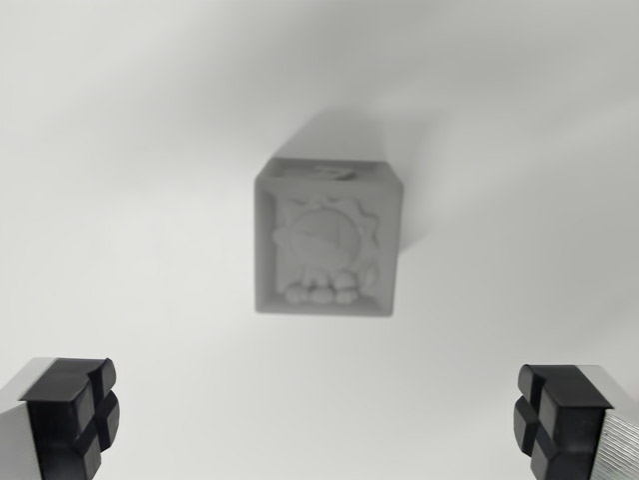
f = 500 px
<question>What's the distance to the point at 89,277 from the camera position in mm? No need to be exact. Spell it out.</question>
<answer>two hundred fifty millimetres</answer>
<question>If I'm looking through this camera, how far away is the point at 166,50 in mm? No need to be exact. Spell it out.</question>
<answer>two hundred eighteen millimetres</answer>
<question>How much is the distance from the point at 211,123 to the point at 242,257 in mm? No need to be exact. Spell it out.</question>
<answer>sixty-four millimetres</answer>
